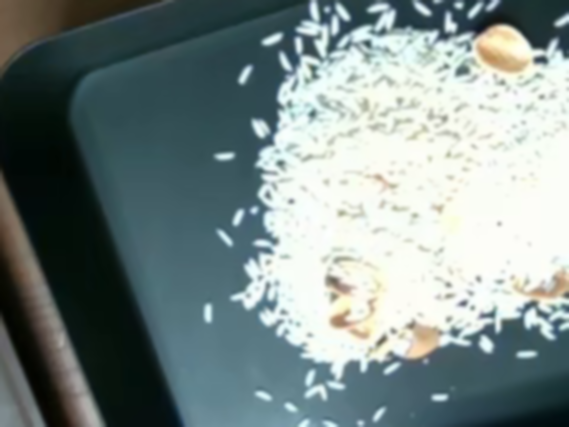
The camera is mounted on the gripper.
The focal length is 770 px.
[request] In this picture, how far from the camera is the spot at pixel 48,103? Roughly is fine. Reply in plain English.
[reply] The estimated depth of the spot at pixel 48,103 from the camera is 24 cm.
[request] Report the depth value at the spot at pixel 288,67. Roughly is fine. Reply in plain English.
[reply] The spot at pixel 288,67 has a depth from the camera of 24 cm.
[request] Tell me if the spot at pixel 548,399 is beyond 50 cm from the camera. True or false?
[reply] false
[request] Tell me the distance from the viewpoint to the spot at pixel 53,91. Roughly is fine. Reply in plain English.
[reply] The spot at pixel 53,91 is at a depth of 24 cm.
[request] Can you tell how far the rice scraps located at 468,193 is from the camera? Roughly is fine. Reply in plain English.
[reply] The rice scraps located at 468,193 sit 25 cm from the camera.
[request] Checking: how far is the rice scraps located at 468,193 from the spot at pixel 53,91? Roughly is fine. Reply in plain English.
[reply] The real-world distance between the rice scraps located at 468,193 and the spot at pixel 53,91 is approximately 13 cm.
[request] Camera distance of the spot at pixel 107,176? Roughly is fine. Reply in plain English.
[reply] From where the picture was taken, the spot at pixel 107,176 is about 25 cm away.
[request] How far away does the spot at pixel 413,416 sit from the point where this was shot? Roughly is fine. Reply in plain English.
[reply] From the viewpoint of this photo, the spot at pixel 413,416 is 27 cm away.
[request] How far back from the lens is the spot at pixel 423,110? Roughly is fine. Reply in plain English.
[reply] The distance between the camera and the spot at pixel 423,110 comes out to 24 cm.
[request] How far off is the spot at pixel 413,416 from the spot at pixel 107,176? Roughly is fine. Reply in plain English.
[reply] The distance from the spot at pixel 107,176 to the spot at pixel 413,416 is 13 cm.
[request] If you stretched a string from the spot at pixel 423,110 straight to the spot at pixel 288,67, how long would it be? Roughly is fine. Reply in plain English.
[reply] Measured point to point, the spot at pixel 423,110 and the spot at pixel 288,67 are 4 cm apart.
